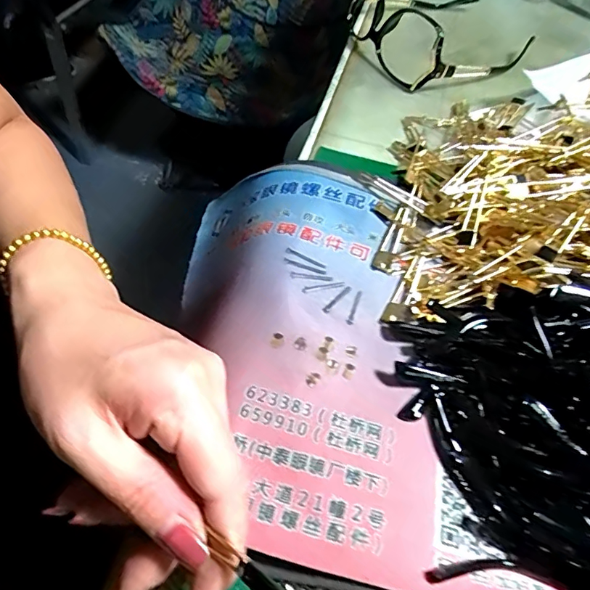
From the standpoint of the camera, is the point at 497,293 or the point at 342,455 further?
the point at 497,293

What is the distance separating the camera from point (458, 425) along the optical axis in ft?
0.789

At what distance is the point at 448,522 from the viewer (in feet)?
0.721

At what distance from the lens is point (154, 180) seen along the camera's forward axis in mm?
1343

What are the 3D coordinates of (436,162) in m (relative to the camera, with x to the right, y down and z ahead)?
(0.104, -0.097, 0.343)

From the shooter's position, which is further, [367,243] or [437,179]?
[437,179]

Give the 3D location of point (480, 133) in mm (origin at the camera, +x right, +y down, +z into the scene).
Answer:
(145, -127, 366)

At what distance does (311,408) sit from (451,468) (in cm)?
7.3

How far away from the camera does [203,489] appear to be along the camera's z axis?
0.177m

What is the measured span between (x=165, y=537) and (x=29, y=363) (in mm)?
84

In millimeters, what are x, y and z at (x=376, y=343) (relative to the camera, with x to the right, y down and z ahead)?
(46, 27, 270)

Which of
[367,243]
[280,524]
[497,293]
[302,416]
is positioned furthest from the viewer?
[367,243]

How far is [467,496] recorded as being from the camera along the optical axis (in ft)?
0.743

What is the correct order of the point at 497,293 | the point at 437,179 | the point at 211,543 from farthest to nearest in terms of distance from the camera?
1. the point at 437,179
2. the point at 497,293
3. the point at 211,543

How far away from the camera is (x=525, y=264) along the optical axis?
10.44 inches

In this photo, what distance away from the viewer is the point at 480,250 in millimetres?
295

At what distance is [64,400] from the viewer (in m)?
0.178

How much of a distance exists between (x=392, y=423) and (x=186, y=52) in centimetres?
113.2

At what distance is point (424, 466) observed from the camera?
23.4 cm

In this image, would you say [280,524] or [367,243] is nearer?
[280,524]

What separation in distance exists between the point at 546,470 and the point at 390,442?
70mm

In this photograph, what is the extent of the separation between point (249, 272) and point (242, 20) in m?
1.115

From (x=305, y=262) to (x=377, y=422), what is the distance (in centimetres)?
10.1
